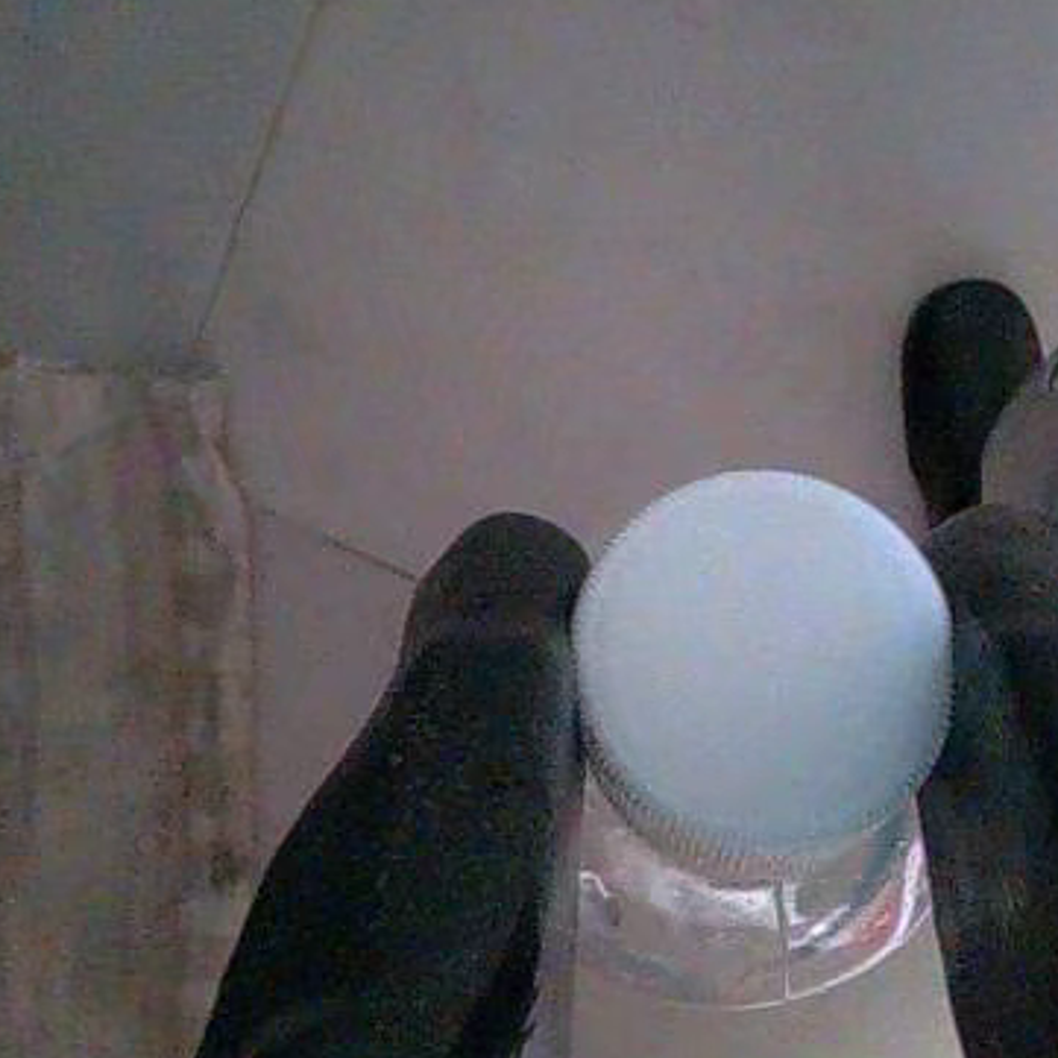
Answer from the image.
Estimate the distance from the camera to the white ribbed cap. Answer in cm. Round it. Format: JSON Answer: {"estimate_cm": 8}
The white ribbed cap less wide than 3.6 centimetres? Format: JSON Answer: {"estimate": true}
